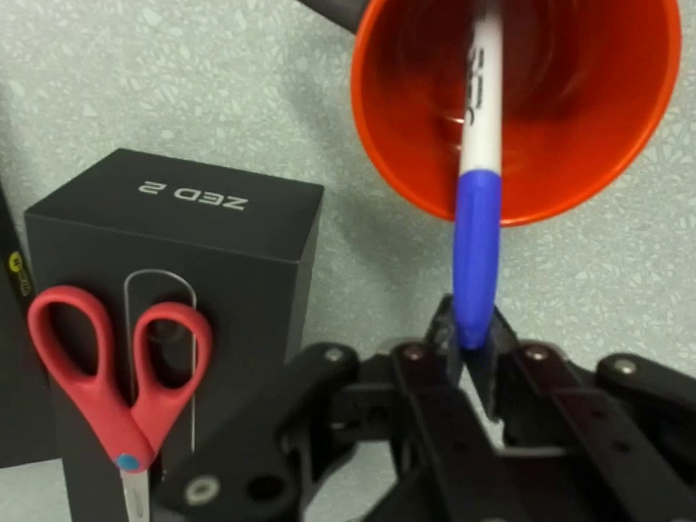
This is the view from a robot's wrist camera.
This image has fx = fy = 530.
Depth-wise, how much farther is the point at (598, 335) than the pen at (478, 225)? 140 mm
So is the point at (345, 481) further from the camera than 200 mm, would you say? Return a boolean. False
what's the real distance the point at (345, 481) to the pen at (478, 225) 77 mm
